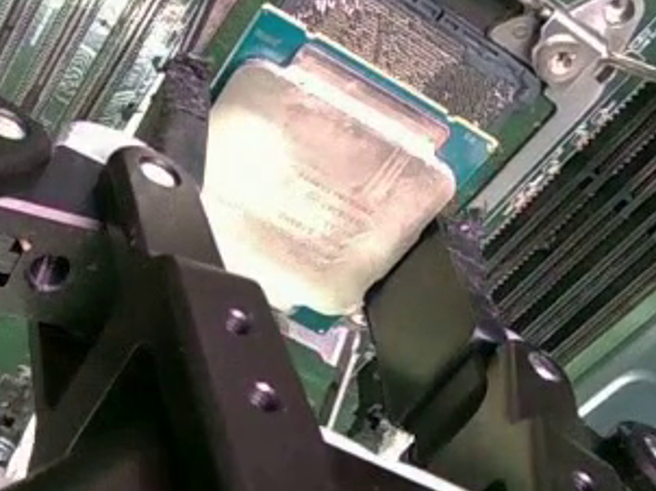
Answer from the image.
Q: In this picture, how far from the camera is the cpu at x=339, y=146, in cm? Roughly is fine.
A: Somewhere near 14cm.
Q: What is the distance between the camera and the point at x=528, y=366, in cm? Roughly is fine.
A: Estimated at 12cm.
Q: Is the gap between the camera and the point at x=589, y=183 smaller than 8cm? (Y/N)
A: N
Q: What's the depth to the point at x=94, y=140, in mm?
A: Maybe 117mm.
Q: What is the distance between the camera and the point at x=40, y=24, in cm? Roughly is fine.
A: I'd say 16cm.
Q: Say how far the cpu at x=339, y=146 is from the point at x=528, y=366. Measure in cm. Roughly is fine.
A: Roughly 5cm in a straight line.
